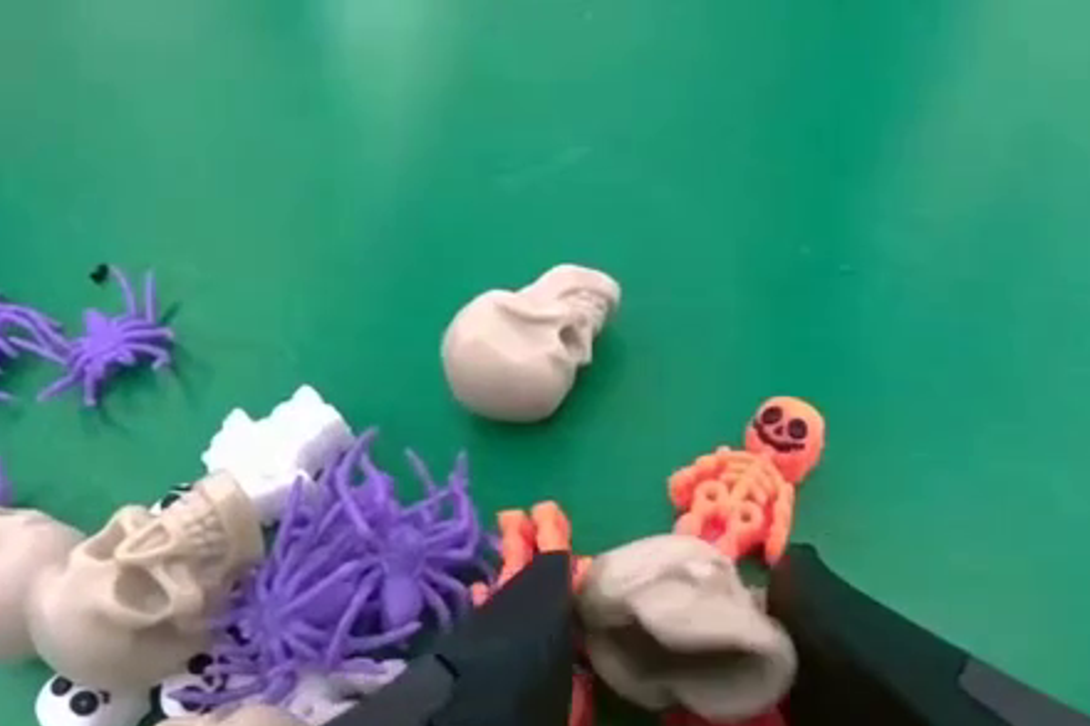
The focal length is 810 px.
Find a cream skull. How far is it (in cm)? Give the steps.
Pixel: (682, 628)
Edge pixels: (601, 556), (757, 712)
Apparent size = √((757 - 601)² + (712 - 556)²) = 221 px
Real size ≈ 2.7 cm
Depth = focal length × real size / apparent size = 810 × 2.7 / 221 = 9.9 cm
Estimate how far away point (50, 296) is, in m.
0.171
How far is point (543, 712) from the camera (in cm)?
8.1
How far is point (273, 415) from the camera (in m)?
0.141
